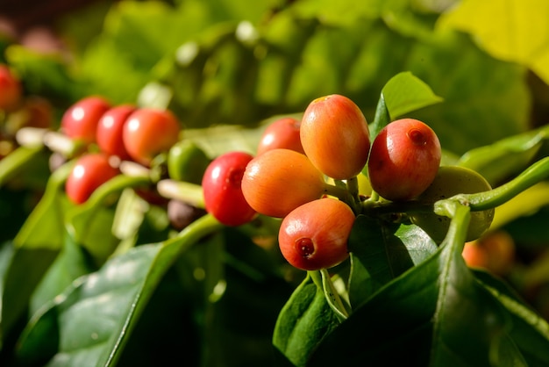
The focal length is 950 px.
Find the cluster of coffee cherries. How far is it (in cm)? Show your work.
Location: (321, 176)
Edges: (207, 208), (438, 141)
Apparent size = √((438 - 207)² + (208 - 141)²) = 241 px
Actual size ≈ 4.5 cm
Depth = focal length · actual size / apparent size = 950 · 4.5 / 241 = 17.7 cm
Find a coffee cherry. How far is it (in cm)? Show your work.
Location: (335, 136)
Edges: (324, 97), (347, 178)
Apparent size = √((347 - 324)² + (178 - 97)²) = 84 px
Actual size ≈ 1.6 cm
Depth = focal length · actual size / apparent size = 950 · 1.6 / 84 = 18.1 cm
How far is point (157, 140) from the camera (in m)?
0.25
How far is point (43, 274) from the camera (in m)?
0.27
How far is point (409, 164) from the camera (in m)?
0.17
